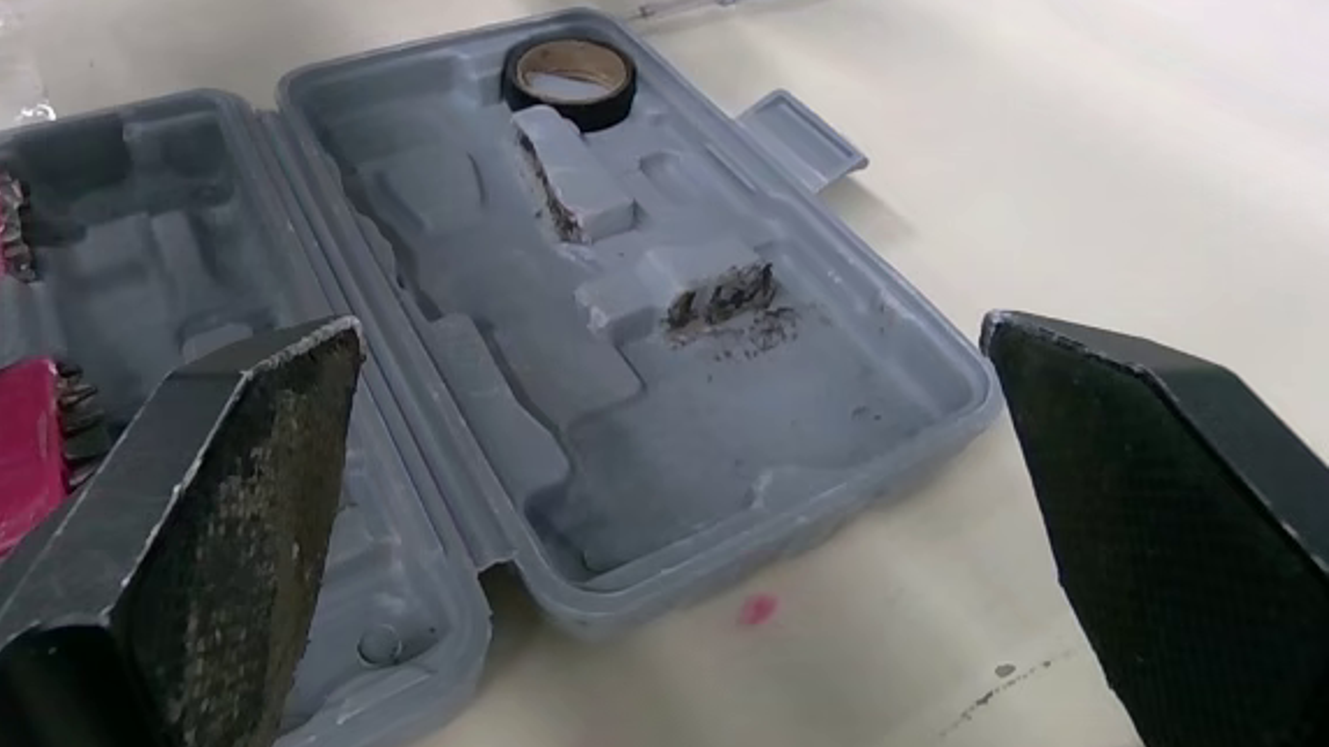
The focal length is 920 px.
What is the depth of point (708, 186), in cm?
25.9
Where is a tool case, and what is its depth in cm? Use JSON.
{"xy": [578, 434], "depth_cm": 20.0}
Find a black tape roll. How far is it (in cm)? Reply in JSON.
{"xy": [574, 59], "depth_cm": 29.6}
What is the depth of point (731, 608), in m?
0.18
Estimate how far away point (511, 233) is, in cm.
24.5
